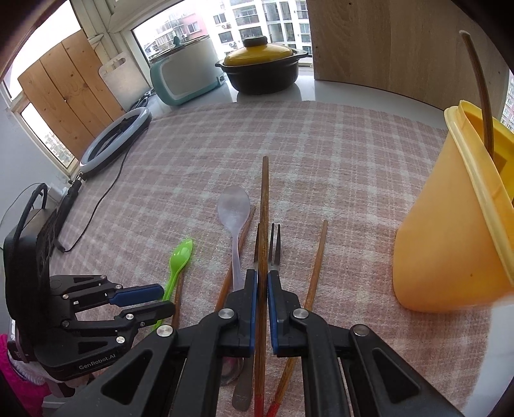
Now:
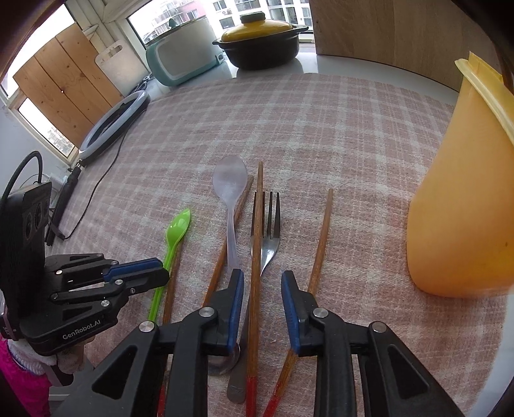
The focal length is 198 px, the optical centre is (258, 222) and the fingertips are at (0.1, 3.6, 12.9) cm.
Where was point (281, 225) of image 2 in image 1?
[281, 252]
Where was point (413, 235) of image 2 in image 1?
[398, 260]
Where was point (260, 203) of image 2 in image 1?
[264, 228]
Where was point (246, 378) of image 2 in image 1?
[252, 385]
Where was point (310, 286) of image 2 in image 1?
[305, 306]
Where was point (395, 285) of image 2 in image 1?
[382, 304]
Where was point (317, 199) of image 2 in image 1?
[313, 229]
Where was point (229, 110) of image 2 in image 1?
[231, 137]
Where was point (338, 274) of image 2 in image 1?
[331, 296]
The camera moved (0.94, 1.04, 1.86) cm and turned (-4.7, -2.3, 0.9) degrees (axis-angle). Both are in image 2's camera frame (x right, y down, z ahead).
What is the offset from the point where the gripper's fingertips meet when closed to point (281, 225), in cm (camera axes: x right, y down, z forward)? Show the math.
In image 1: (281, 252)
Lens distortion: too large to triangulate
Estimated depth ≈ 16.0 cm
Right of the camera = (x − centre x) × depth ÷ focal length = (281 − 258) × 16.0 ÷ 198 = 1.9 cm
Down from the camera = (y − centre y) × depth ÷ focal length = (225 − 222) × 16.0 ÷ 198 = 0.2 cm
Offset = (right, down, depth) − fingertips = (1.9, 0.2, 16.0) − (0.1, 3.6, 12.9) = (1.8, -3.4, 3.1) cm
Between the fingers? no
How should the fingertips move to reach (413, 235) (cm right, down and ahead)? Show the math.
In image 1: (398, 260)
Lens distortion: too large to triangulate
Estimated depth ≈ 11.3 cm
Right of the camera ≈ 11.4 cm
Down from the camera ≈ 1.0 cm
Offset = (right, down, depth) − fingertips = (11.4, 1.0, 11.3) − (0.1, 3.6, 12.9) = (11.3, -2.6, -1.6) cm
Between the fingers? no
